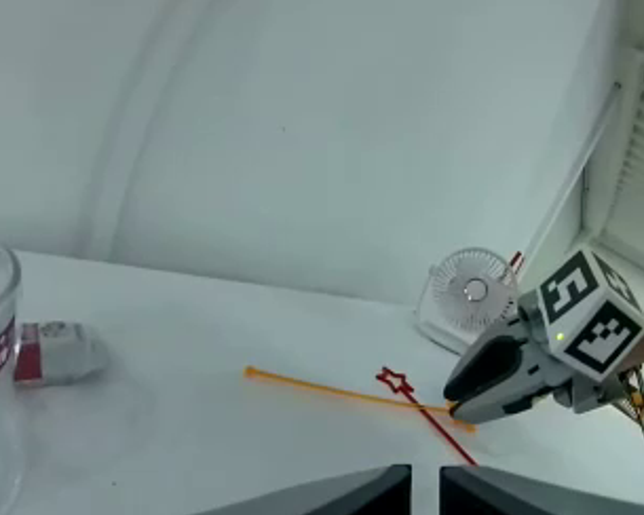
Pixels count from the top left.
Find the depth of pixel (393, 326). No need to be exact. 20 inches.
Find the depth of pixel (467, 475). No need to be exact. 3 inches.
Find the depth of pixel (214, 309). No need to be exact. 14 inches.
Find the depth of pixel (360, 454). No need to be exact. 8 inches.
